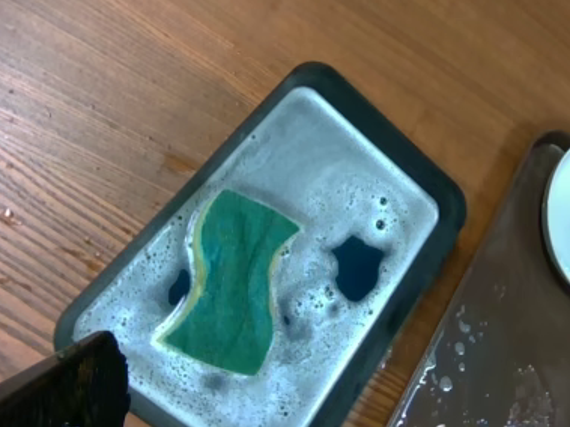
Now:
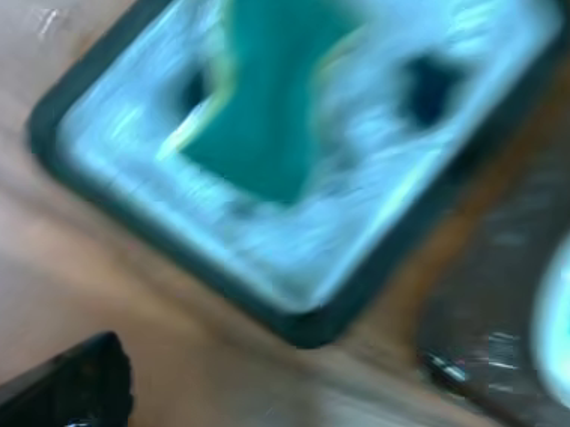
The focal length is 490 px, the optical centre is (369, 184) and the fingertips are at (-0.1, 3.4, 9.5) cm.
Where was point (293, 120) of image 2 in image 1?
[250, 304]
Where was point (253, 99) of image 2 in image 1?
[218, 293]
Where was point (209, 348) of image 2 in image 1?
out of view
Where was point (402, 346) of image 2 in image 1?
out of view
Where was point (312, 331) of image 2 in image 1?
out of view
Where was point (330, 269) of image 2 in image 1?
out of view
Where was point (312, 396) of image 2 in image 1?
out of view
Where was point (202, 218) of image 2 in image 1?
[181, 394]
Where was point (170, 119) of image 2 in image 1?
[158, 314]
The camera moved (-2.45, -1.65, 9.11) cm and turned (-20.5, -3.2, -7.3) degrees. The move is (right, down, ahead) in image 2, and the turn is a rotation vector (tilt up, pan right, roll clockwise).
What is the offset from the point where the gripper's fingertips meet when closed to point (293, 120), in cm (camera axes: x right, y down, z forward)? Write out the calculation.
In image 1: (250, 304)
Lens distortion: small, but the shift is too small to rely on once the turn is undone
Estimated depth ≈ 27.2 cm
Right of the camera = (x - centre x) * depth / focal length = (293 - 369) * 27.2 / 490 = -4.2 cm
Down from the camera = (y - centre y) * depth / focal length = (120 - 184) * 27.2 / 490 = -3.6 cm
From the fingertips = (right, down, depth) - fingertips = (-4.2, -3.6, 27.2) - (-0.1, 3.4, 9.5) = (-4.1, -7.0, 17.7) cm
If I closed now, would that point be between the fingertips? no
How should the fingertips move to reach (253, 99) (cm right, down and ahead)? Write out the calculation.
In image 1: (218, 293)
Lens distortion: small
Corrected for the turn = (218, 293) rotated by (20.5, 3.2, 7.3) degrees = (248, 98)
Shift in x = 248 - 253 = -5 px, too small to triangulate
Estimated depth ≈ 26.3 cm
Right of the camera = (x - centre x) * depth / focal length = (253 - 369) * 26.3 / 490 = -6.2 cm
Down from the camera = (y - centre y) * depth / focal length = (99 - 184) * 26.3 / 490 = -4.6 cm
From the fingertips = (right, down, depth) - fingertips = (-6.2, -4.6, 26.3) - (-0.1, 3.4, 9.5) = (-6.1, -8.0, 16.8) cm
If I closed now, would that point be between the fingertips? no
